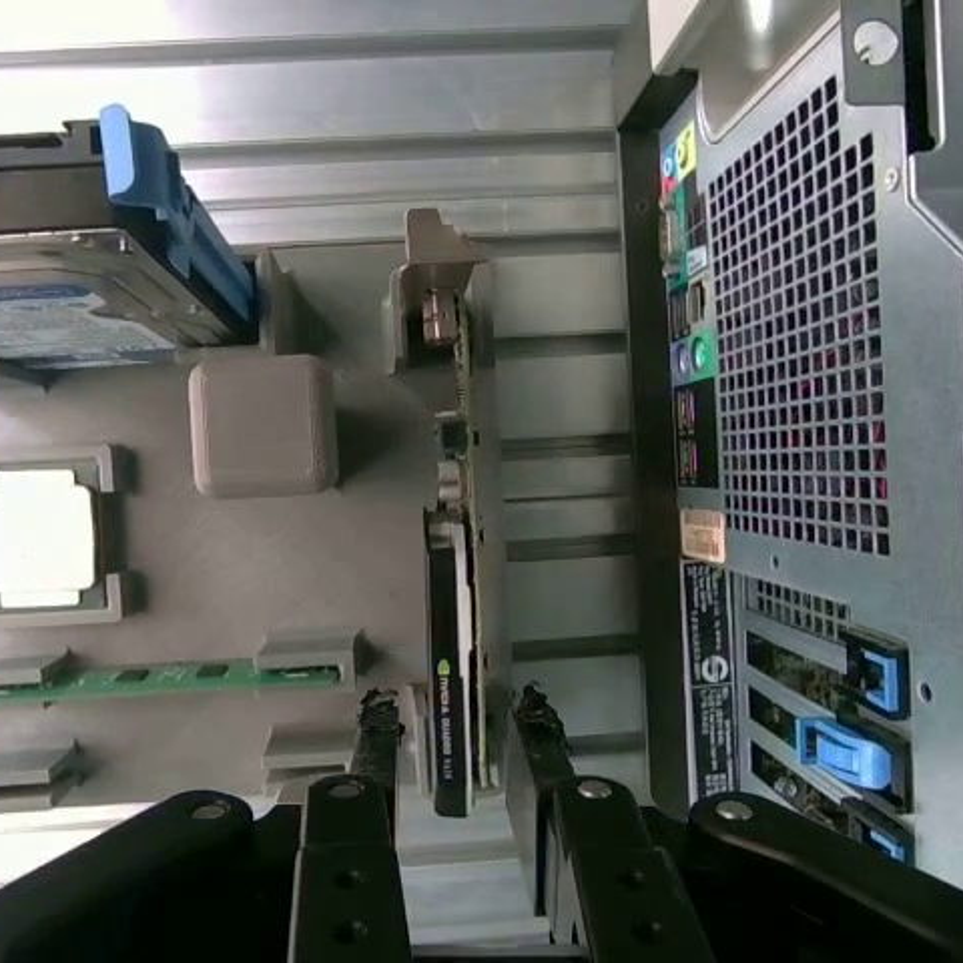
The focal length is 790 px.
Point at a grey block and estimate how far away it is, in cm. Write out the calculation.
Pixel: (263, 422)
Edges: (259, 350), (266, 496)
Span in the image = sqrt((266 - 259)^2 + (496 - 350)^2) = 146 px
Real span ≈ 3.1 cm
Depth = focal length * real span / span in the image = 790 * 3.1 / 146 = 16.8 cm
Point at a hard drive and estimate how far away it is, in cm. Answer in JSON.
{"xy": [1, 301], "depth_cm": 19.3}
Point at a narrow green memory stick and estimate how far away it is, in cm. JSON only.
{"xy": [149, 677], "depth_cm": 28.7}
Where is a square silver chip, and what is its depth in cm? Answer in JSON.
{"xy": [37, 540], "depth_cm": 28.3}
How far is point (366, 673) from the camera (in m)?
0.305
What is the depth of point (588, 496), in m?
0.312
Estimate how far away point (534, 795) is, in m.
0.116
